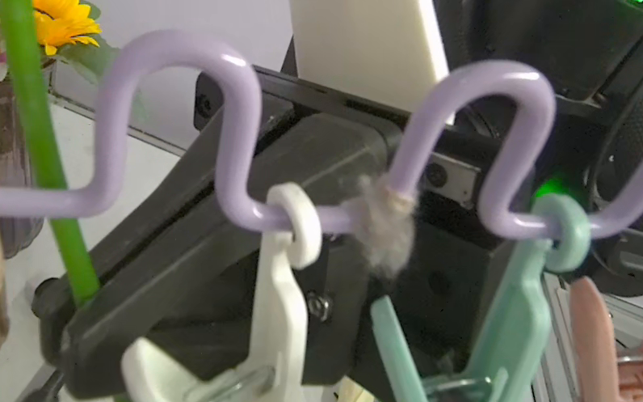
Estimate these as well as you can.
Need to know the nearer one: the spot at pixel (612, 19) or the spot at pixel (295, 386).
The spot at pixel (295, 386) is closest.

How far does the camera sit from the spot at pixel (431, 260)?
I'd estimate 14.9 centimeters.

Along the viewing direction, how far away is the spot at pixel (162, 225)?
Around 11.9 centimeters.

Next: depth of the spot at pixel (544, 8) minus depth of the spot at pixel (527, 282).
It's 7.4 centimeters deeper.

